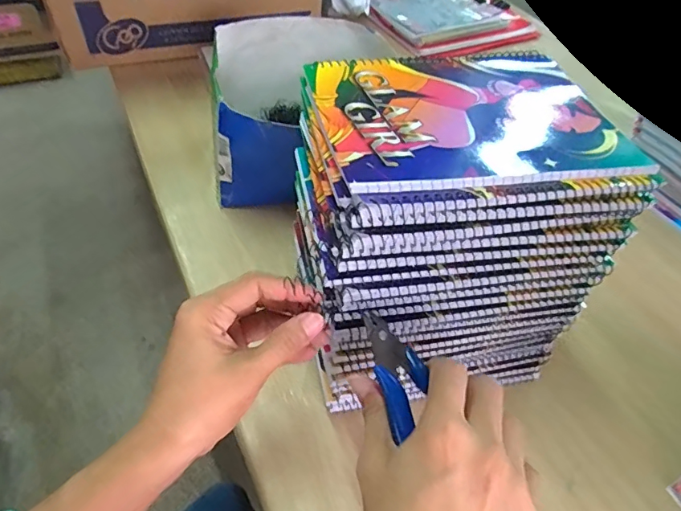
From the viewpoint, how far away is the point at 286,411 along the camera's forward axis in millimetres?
415

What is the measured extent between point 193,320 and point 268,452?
6.91 inches

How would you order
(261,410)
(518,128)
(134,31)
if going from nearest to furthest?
(518,128) → (261,410) → (134,31)

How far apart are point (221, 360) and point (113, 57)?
0.702 m

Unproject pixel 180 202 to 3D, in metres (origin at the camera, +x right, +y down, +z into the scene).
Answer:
(-0.195, -0.065, 0.593)

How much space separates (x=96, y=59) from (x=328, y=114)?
634 mm

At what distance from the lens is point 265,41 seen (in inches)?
24.30

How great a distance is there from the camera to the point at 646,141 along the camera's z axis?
0.621 metres

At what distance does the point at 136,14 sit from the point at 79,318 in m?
1.041

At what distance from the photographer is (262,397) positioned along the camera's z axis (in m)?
0.422

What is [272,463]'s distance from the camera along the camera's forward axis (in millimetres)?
391

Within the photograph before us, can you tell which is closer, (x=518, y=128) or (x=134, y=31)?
(x=518, y=128)

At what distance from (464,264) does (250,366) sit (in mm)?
145

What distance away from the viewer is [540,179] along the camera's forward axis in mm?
280

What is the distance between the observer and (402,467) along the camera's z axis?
0.232 metres

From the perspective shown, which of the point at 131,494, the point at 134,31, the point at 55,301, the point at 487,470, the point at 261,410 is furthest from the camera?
the point at 55,301

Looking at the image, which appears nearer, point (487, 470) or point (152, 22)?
point (487, 470)

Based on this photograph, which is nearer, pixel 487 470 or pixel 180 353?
pixel 487 470

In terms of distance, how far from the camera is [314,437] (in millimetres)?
400

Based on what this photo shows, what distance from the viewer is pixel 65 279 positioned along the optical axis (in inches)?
66.76

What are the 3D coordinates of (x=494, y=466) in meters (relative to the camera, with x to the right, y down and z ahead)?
(0.072, 0.099, 0.228)

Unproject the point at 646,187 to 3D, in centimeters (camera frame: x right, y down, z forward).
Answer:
(18.6, -4.1, 29.6)

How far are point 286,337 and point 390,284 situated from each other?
0.238 ft
